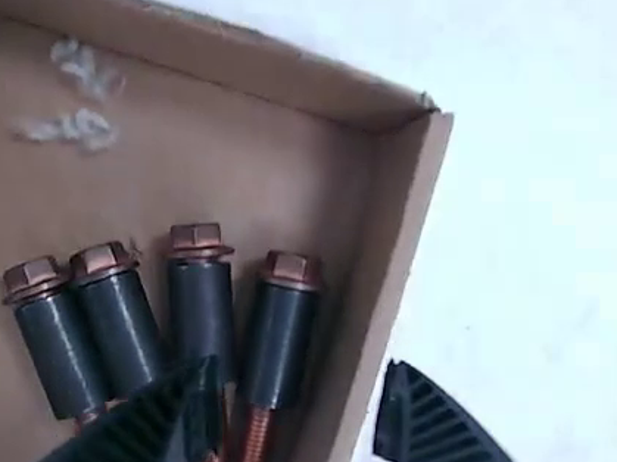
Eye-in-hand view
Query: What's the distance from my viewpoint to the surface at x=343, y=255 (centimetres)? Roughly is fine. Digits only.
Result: 19
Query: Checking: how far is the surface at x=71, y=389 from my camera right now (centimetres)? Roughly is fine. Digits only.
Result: 17
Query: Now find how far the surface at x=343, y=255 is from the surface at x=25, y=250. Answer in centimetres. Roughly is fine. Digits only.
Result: 9
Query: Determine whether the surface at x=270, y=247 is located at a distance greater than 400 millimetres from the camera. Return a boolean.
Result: false
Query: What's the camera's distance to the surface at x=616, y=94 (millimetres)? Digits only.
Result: 204
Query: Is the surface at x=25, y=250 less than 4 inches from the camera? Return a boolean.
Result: false
